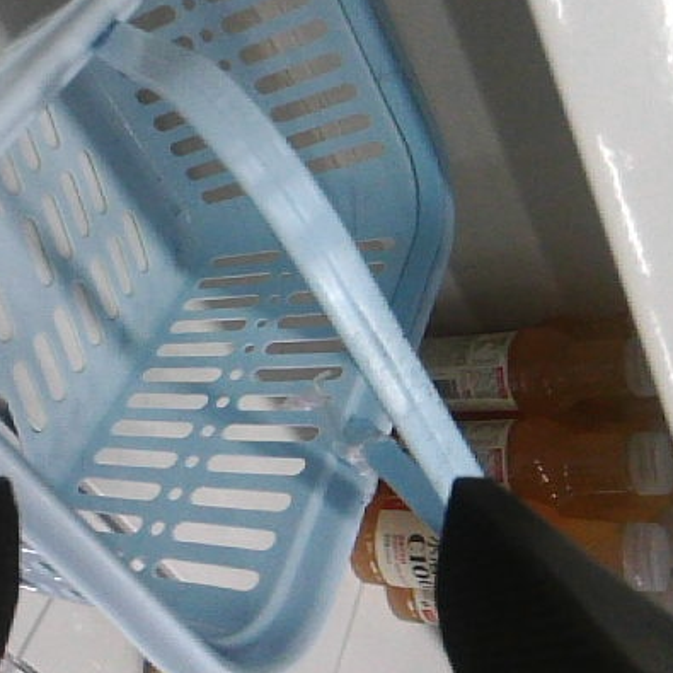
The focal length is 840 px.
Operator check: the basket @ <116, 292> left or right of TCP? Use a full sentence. In this image, the basket @ <116, 292> sits on the gripper's left.
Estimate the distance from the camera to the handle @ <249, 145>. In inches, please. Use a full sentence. Looking through the camera, the handle @ <249, 145> is about 7.2 inches away.
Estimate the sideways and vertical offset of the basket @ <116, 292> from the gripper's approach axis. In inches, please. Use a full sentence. The sideways and vertical offset from the gripper's axis to the basket @ <116, 292> is 2.4 inches left and 3.1 inches down.
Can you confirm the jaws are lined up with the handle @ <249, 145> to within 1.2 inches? No.
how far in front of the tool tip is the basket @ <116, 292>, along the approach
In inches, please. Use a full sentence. For the fingertips to be even with the basket @ <116, 292>, the arm must advance 13.1 inches.
